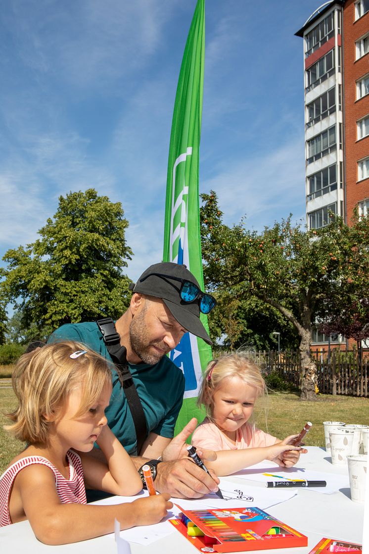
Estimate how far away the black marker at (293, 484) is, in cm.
219.5
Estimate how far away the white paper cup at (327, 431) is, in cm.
295.9
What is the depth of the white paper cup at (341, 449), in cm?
276.6
